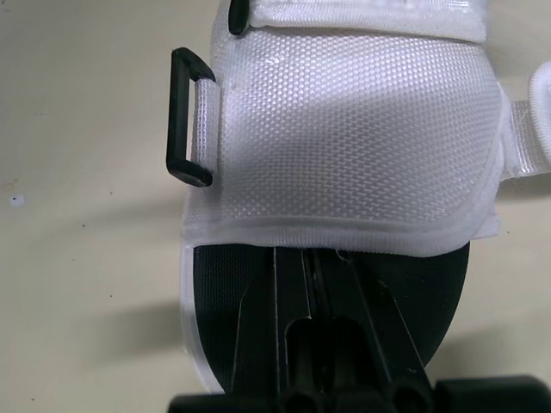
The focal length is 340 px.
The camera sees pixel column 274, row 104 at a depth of 7.7 cm.
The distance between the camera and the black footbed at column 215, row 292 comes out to 10.2 cm.
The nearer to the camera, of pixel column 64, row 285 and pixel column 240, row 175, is pixel column 240, row 175.
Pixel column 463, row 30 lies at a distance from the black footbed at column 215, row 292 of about 9.9 cm.
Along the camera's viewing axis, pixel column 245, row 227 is 7.6 cm out.
